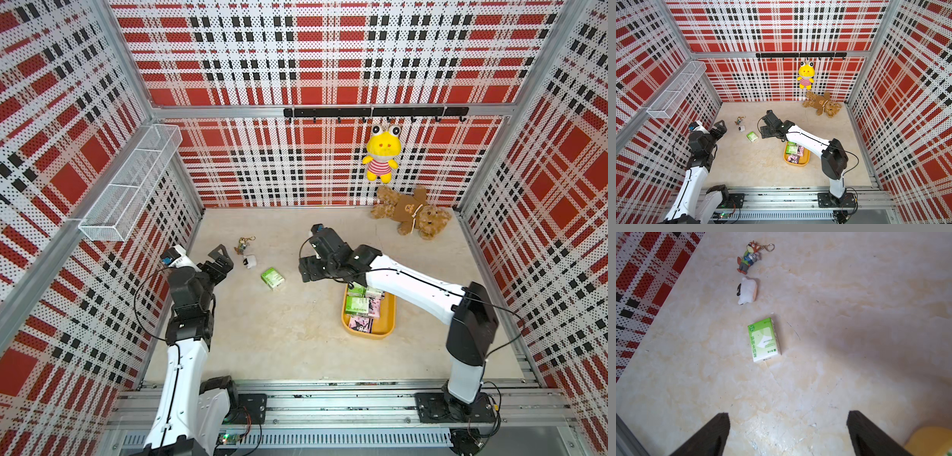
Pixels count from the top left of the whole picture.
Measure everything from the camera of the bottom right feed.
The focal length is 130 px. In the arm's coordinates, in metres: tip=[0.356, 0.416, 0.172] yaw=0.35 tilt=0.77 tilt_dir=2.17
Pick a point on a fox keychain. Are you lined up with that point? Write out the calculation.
Fox keychain: at (748, 256)
Going straight down, the gripper lands at: (805, 402)
Error right in the picture ≈ -0.127 m
Error up in the picture ≈ 0.311 m
Picture right, in the arm's axes = (cos(yaw), sin(yaw)) = (cos(0.35), sin(0.35)) = (0.939, 0.343)
Picture up, in the arm's axes = (-sin(yaw), cos(yaw)) = (-0.343, 0.939)
Move = error right · picture right + error up · picture up = -0.127 · (0.939, 0.343) + 0.311 · (-0.343, 0.939) = (-0.226, 0.248) m
Goal = tip + move = (0.356, 0.416) + (-0.226, 0.248) = (0.130, 0.664) m
Distance to move = √((-0.226)² + 0.248²) = 0.336 m
Lined up (within 0.02 m)? 0.336 ≥ 0.02, so no
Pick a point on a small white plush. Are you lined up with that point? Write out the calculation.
Small white plush: at (746, 291)
Going straight down, the gripper lands at: (805, 402)
Error right in the picture ≈ -0.120 m
Error up in the picture ≈ 0.215 m
Picture right, in the arm's axes = (cos(yaw), sin(yaw)) = (cos(0.35), sin(0.35)) = (0.939, 0.343)
Picture up, in the arm's axes = (-sin(yaw), cos(yaw)) = (-0.343, 0.939)
Move = error right · picture right + error up · picture up = -0.120 · (0.939, 0.343) + 0.215 · (-0.343, 0.939) = (-0.186, 0.161) m
Goal = tip + move = (0.356, 0.416) + (-0.186, 0.161) = (0.170, 0.577) m
Distance to move = √((-0.186)² + 0.161²) = 0.246 m
Lined up (within 0.02 m)? 0.246 ≥ 0.02, so no
